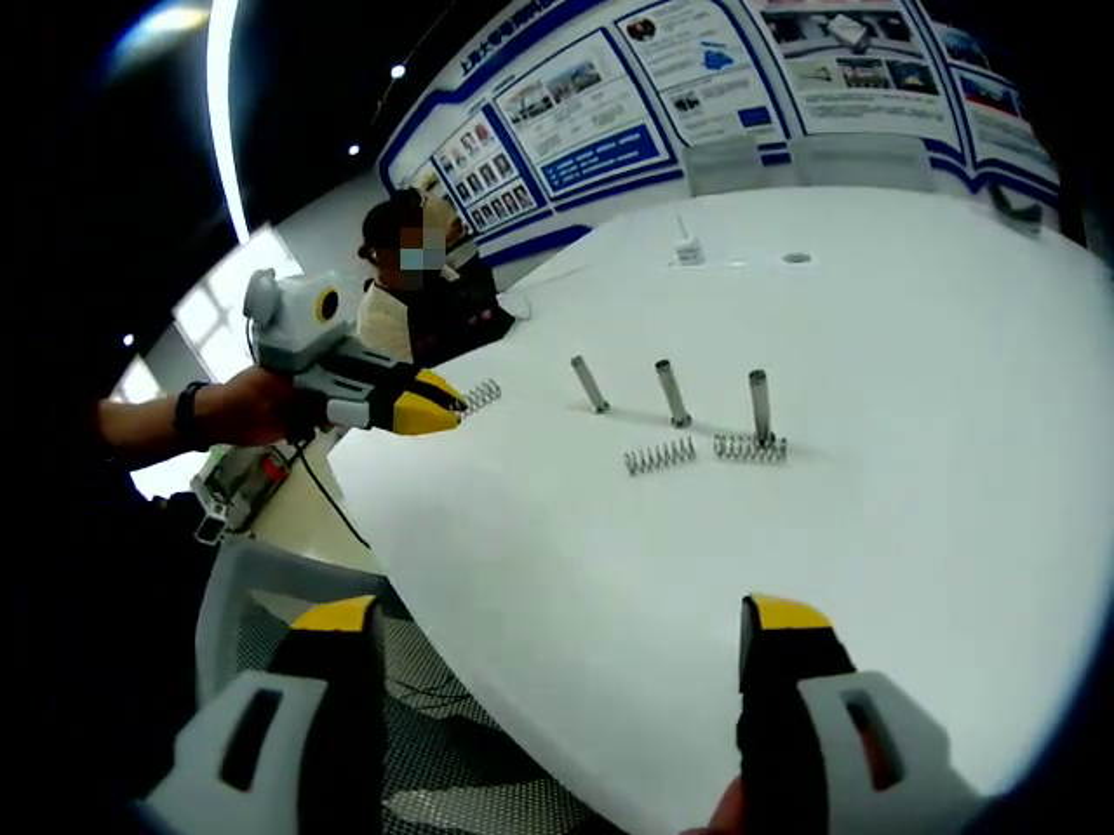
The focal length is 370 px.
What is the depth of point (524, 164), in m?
2.347
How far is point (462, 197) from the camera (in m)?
3.036
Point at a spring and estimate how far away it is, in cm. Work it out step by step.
Pixel: (648, 460)
Edge pixels: (625, 465), (694, 447)
Size in the image = sqrt((694 - 625)^2 + (465 - 447)^2) = 71 px
Physical size: about 5.3 cm
Distance = focal length * physical size / size in the image = 370 * 5.3 / 71 = 27.6 cm
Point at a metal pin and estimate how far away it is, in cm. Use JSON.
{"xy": [683, 418], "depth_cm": 27.3}
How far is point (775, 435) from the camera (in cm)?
22.7
